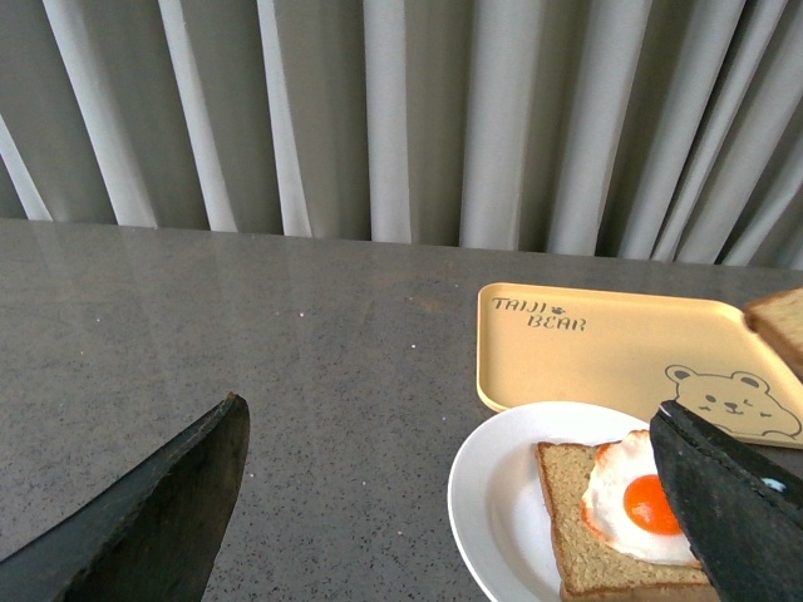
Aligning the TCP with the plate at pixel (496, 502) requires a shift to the right.
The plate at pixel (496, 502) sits 35cm from the camera.
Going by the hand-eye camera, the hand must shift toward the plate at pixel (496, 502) down.
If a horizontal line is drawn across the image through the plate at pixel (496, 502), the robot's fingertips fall above it.
